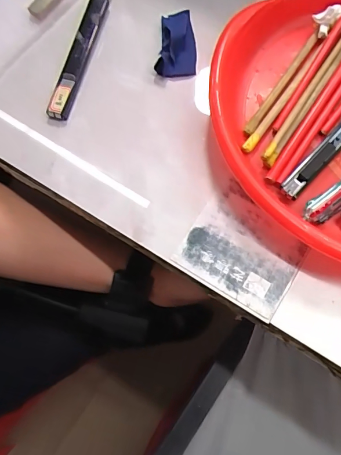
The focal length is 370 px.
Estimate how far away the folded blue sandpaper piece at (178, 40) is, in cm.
30.5
